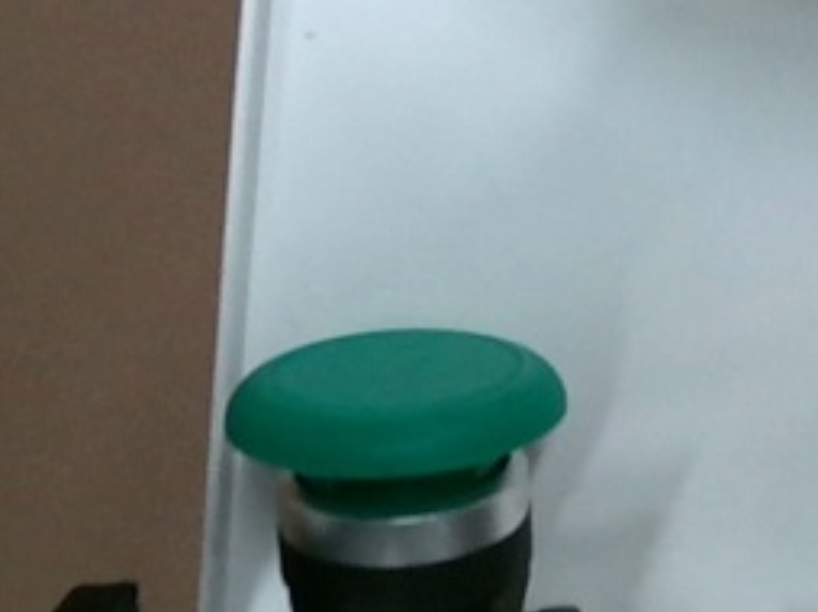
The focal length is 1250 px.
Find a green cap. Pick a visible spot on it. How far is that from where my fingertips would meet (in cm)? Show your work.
Where the fingertips would meet: pixel (492, 607), depth ≈ 16.4 cm
Green cap: pixel (378, 404), depth ≈ 13.3 cm
Ahead = object depth − fingertip depth = 13.3 − 16.4 = -3.1 cm
Right of the fingertips ≈ -1.0 cm
Down from the fingertips ≈ -3.3 cm
Distance = √(ahead² + right² + down²) = √((-3.1)² + (-1.0)² + (-3.3)²) = 4.6 cm
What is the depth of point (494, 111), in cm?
15.8
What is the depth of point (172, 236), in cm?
24.1
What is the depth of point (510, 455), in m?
0.137
